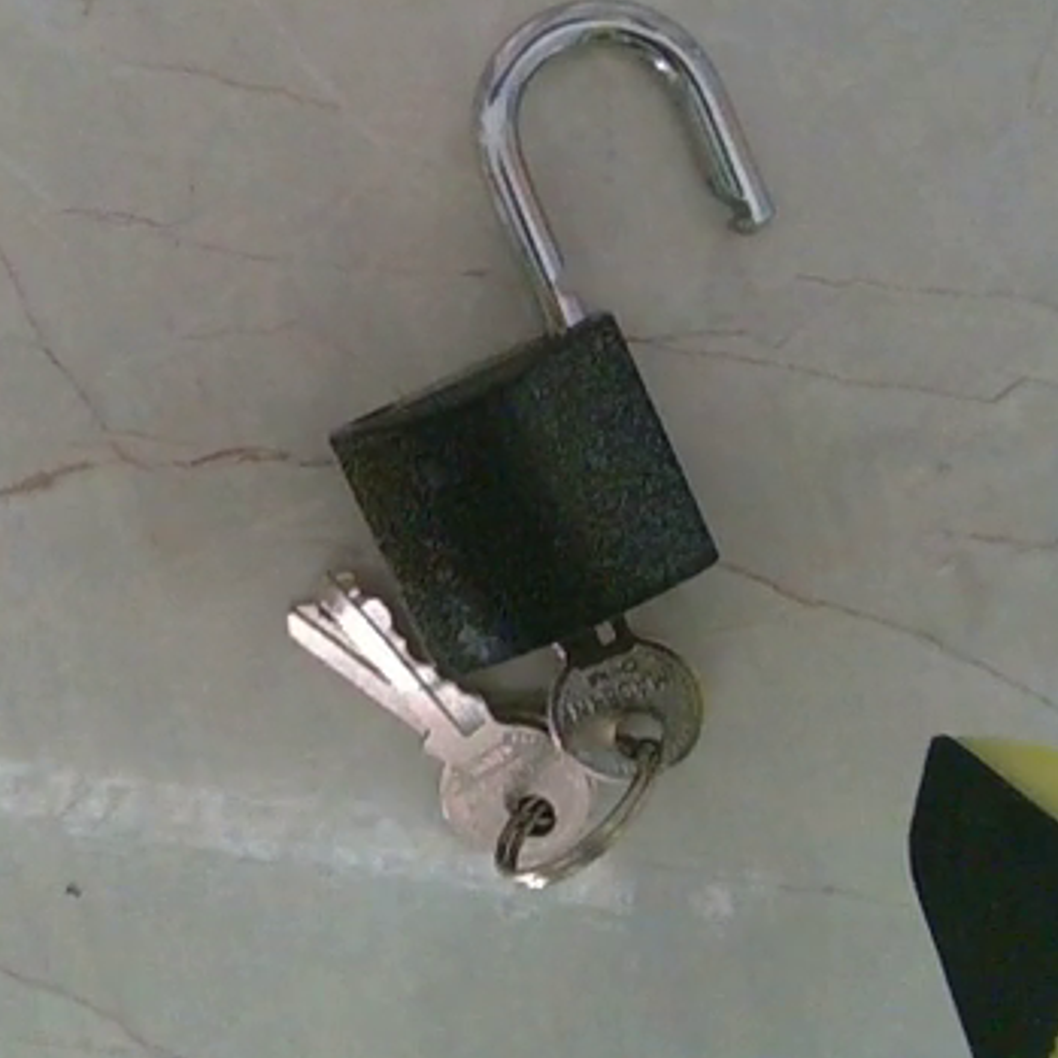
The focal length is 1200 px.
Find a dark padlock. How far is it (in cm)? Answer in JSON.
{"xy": [522, 489], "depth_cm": 11.8}
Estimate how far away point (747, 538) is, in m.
0.129
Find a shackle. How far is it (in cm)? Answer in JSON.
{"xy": [595, 19], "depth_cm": 12.4}
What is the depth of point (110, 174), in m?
0.131
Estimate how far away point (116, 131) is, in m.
0.131
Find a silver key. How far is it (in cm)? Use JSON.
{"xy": [622, 686], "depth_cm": 12.7}
